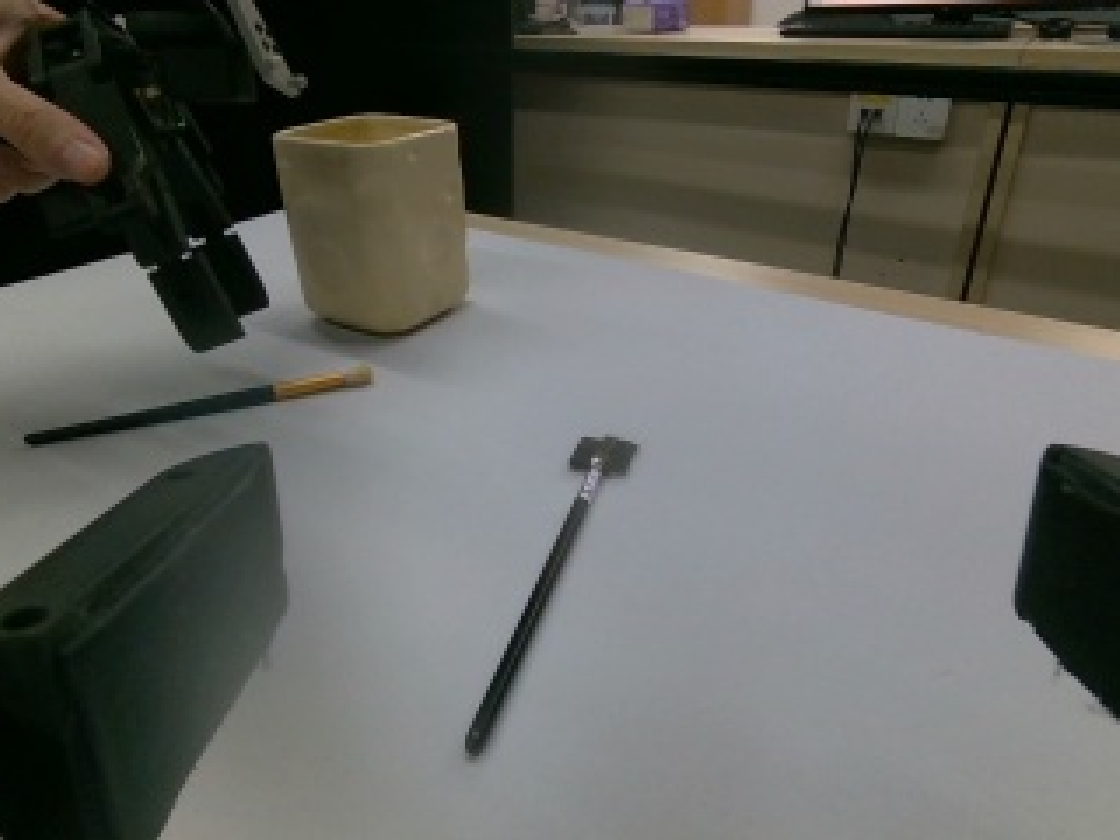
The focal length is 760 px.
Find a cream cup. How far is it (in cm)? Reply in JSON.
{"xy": [372, 218], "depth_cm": 40.2}
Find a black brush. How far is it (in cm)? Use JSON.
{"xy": [547, 586], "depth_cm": 25.7}
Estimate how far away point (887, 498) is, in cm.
29.9
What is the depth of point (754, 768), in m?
0.199
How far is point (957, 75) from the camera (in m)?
0.989
